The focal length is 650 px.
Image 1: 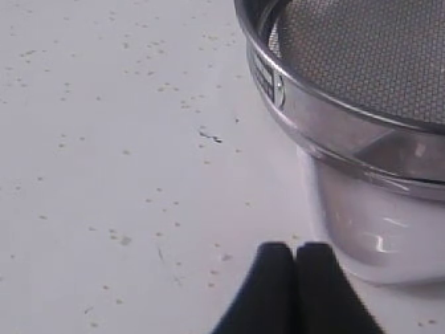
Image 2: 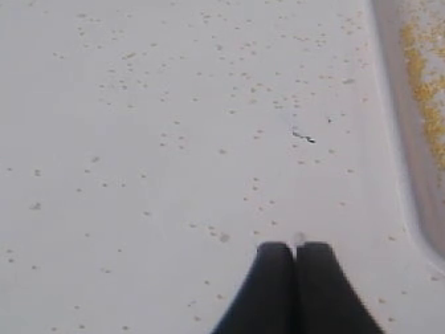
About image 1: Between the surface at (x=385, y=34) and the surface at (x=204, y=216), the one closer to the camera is the surface at (x=204, y=216).
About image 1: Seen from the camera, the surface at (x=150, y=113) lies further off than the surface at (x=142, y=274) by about 66mm.
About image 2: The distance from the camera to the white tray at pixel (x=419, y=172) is 291mm.
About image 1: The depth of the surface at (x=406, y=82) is 316mm.
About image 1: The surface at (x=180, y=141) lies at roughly 329mm from the camera.
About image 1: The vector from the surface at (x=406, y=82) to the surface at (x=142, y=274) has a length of 155mm.
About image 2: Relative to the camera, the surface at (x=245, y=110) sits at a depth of 348mm.
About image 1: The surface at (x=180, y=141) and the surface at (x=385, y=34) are 125mm apart.
